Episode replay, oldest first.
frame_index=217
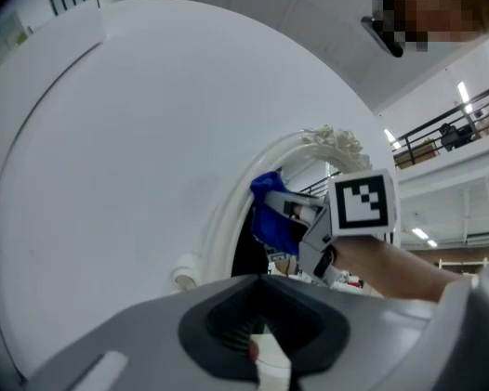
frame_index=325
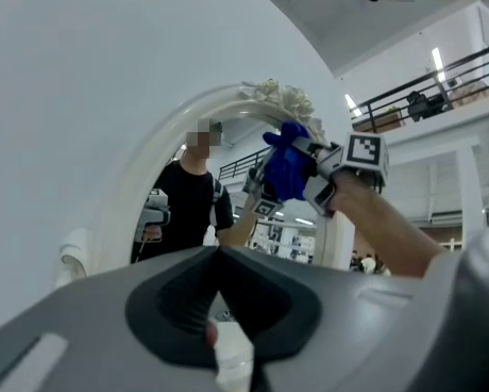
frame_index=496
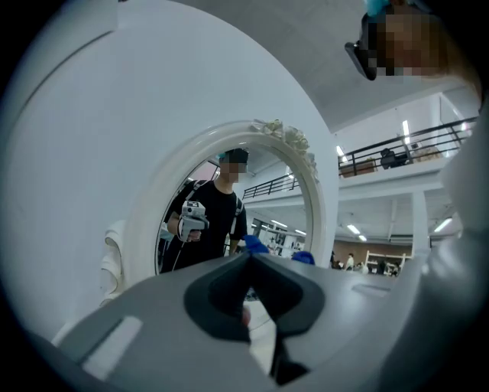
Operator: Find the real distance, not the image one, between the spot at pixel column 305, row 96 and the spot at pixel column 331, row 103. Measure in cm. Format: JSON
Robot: {"result_cm": 379.5}
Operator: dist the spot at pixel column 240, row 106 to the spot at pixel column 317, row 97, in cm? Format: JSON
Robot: {"result_cm": 450.1}
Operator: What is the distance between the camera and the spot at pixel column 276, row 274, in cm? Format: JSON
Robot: {"result_cm": 7.3}
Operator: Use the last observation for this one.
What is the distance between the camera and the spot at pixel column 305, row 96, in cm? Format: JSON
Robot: {"result_cm": 57.4}
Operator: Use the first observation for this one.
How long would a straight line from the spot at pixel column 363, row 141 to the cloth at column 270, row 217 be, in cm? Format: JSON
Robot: {"result_cm": 55.0}
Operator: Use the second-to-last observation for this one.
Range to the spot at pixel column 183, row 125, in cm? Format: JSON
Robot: {"result_cm": 19.9}
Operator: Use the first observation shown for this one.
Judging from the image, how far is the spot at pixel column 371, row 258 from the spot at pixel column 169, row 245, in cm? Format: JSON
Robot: {"result_cm": 29.7}
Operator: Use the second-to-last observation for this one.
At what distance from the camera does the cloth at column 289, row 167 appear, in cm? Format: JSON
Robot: {"result_cm": 32.7}
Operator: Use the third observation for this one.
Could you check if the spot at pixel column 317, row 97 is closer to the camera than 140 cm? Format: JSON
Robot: {"result": false}
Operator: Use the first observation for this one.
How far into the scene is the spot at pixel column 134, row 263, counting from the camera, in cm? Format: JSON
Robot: {"result_cm": 19.1}
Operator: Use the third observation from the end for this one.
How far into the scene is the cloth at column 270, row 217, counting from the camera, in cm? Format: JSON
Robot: {"result_cm": 22.8}
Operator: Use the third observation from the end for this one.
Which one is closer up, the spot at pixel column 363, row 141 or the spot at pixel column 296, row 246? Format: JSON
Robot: {"result": "spot at pixel column 296, row 246"}
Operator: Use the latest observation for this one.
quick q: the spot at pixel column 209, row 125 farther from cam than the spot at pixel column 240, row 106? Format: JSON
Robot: {"result": false}
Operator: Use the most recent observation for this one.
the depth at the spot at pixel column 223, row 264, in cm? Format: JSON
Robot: {"result_cm": 8.0}
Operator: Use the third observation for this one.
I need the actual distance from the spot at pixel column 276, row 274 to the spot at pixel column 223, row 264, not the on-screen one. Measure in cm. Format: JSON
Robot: {"result_cm": 4.0}
